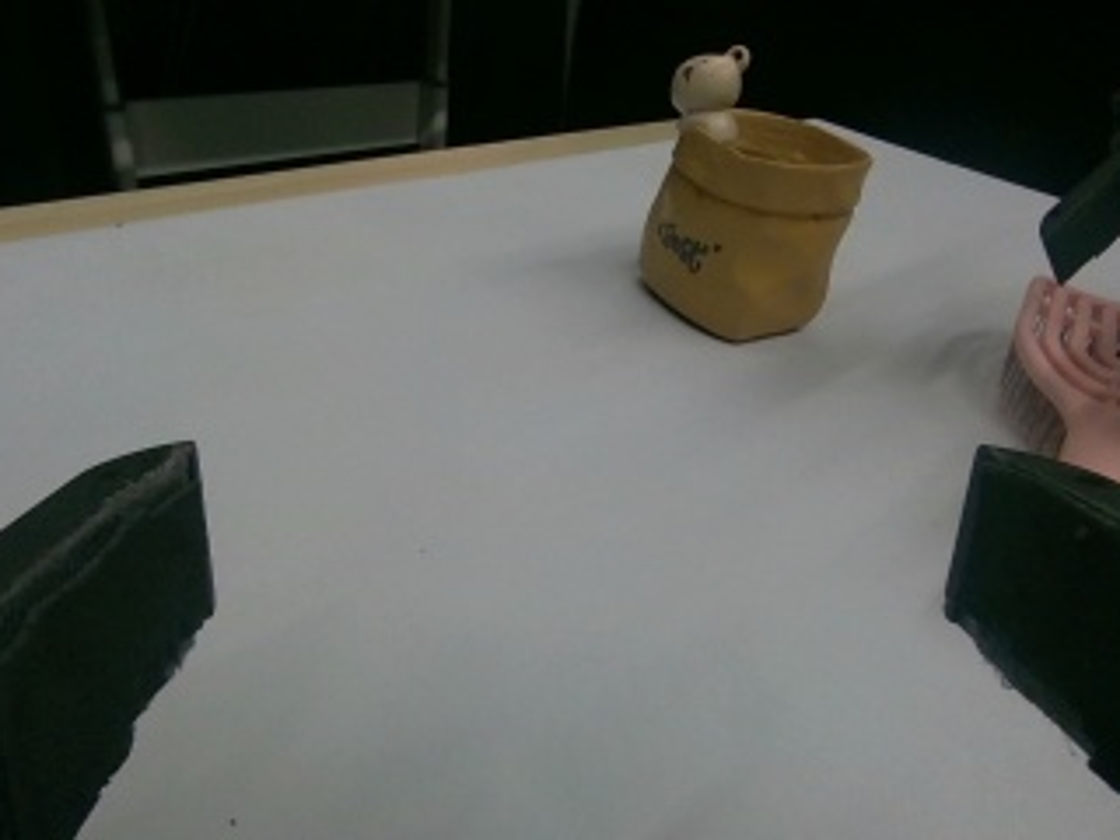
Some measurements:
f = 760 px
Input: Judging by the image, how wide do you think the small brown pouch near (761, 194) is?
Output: 7.6 centimetres
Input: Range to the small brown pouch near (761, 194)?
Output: 28.8 centimetres
